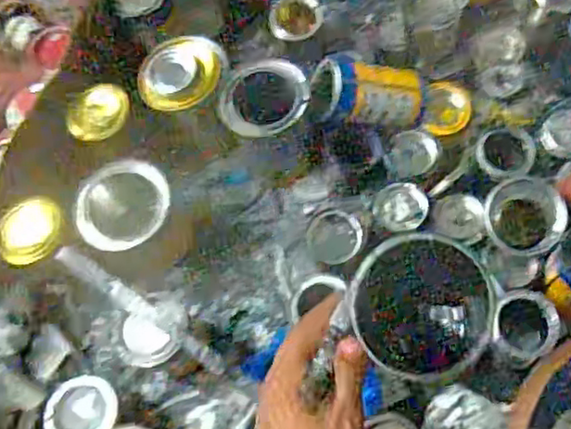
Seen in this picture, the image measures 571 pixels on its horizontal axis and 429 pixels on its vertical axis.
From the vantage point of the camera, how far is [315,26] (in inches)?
36.48

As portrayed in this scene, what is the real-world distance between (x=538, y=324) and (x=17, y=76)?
800 millimetres

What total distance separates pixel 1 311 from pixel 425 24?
63.5cm

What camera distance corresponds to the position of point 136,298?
2.361ft

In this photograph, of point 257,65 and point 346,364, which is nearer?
point 346,364

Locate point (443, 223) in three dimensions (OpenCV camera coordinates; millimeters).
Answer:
(189, 10, 753)

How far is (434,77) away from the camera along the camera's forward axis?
2.799ft

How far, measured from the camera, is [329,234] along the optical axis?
2.589 feet

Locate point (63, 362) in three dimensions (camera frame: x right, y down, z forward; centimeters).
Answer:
(-26.0, 17.5, 82.5)

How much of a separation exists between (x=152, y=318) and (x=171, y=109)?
25.5 centimetres

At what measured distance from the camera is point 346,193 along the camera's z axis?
33.10 inches

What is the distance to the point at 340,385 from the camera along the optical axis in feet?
1.422

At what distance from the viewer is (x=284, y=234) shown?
84.8cm

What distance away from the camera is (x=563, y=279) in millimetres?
701

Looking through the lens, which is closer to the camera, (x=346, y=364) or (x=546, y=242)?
(x=346, y=364)

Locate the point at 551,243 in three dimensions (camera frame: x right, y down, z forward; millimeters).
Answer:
(310, 34, 723)

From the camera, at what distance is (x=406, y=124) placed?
79.2cm

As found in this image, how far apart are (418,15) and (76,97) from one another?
438 millimetres

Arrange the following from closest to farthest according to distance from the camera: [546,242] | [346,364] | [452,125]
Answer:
[346,364], [546,242], [452,125]

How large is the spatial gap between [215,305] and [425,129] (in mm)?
345

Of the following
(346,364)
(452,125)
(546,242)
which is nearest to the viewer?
(346,364)

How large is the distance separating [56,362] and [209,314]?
18.5cm
